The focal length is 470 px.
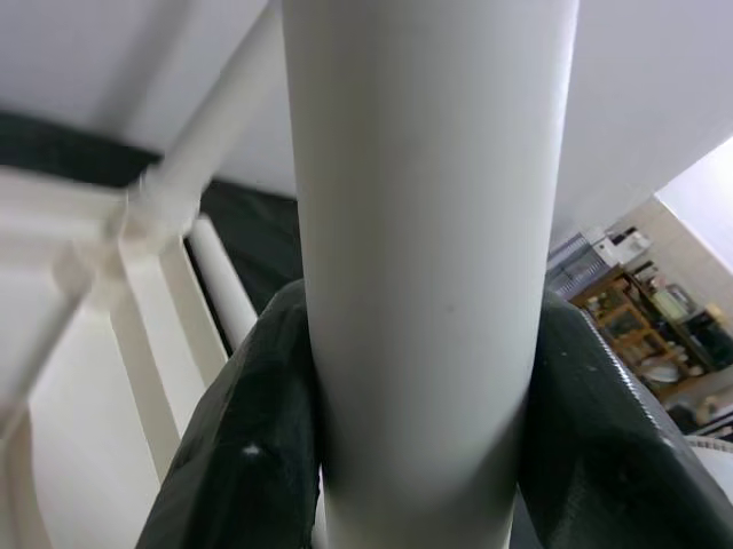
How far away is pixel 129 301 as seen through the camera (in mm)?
313

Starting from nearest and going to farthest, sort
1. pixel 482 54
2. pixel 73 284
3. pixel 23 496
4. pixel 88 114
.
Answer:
pixel 482 54
pixel 23 496
pixel 73 284
pixel 88 114

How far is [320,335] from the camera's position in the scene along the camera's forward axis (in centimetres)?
6.4

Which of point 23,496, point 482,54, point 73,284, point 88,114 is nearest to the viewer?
point 482,54

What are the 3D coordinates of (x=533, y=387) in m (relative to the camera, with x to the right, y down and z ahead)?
(0.024, 0.018, 0.065)

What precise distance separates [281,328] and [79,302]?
0.283 metres

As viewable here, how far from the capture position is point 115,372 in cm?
28.0

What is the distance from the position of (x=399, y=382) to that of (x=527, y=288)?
2.1cm

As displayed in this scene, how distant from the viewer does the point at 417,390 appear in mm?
59

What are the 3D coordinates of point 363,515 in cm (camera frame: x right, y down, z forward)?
(-0.1, 3.9, 6.9)

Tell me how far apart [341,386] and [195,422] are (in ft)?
0.066

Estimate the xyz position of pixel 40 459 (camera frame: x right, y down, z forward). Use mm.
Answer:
(-161, 97, 221)

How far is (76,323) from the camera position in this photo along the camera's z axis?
0.282 metres

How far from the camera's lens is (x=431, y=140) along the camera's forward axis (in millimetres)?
52

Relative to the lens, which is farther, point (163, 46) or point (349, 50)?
point (163, 46)

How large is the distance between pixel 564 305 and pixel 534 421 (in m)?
0.019

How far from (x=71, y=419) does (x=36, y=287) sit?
88 millimetres

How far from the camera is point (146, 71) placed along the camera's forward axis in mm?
366

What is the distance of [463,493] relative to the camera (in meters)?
0.064

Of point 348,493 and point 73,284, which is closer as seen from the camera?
point 348,493

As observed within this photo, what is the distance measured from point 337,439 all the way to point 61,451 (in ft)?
0.768

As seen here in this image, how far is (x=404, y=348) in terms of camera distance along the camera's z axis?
0.189 ft

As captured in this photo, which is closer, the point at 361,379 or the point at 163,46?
the point at 361,379
